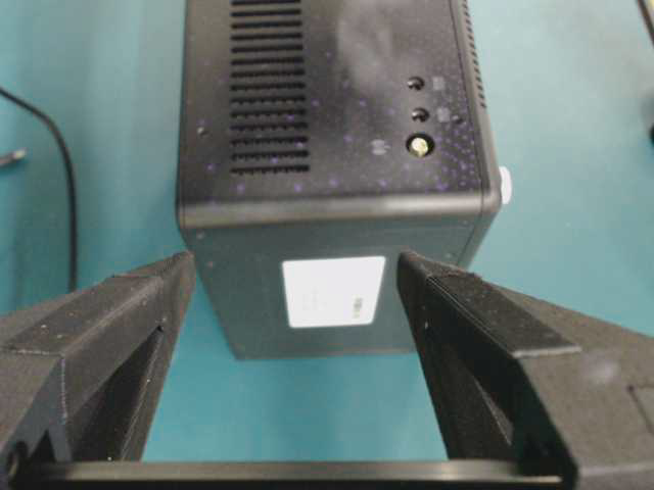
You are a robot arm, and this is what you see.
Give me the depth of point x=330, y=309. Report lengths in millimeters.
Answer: It's 324 millimeters away.
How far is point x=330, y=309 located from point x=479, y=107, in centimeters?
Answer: Roughly 12.4 centimeters.
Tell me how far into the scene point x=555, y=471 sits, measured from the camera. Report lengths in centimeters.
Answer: Estimated at 8.7 centimeters.
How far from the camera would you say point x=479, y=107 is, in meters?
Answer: The depth is 0.257 meters.
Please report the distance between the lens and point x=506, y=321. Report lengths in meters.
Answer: Depth: 0.110 meters.
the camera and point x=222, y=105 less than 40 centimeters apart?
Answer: yes
